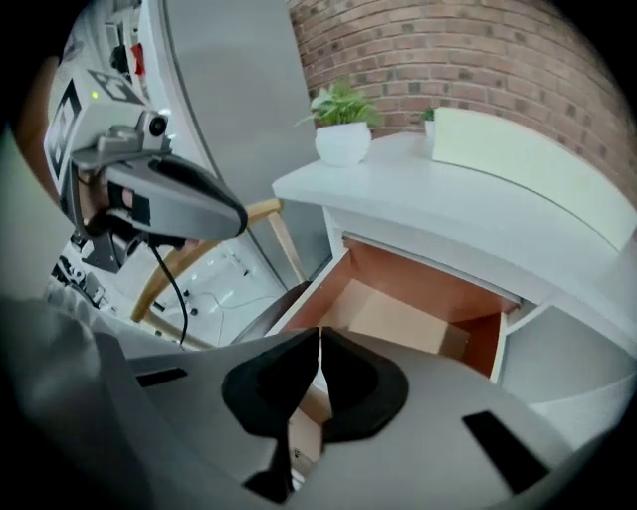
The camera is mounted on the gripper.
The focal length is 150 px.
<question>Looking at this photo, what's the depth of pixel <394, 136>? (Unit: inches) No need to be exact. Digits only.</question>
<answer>13</answer>
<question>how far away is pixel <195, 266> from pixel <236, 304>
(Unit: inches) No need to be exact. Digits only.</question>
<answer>35</answer>
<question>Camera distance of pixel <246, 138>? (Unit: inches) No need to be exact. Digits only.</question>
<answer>16</answer>
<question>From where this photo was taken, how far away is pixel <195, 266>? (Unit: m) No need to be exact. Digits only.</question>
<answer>1.34</answer>
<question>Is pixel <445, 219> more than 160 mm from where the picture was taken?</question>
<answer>no</answer>
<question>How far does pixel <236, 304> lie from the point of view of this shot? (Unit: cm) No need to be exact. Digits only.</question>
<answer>93</answer>
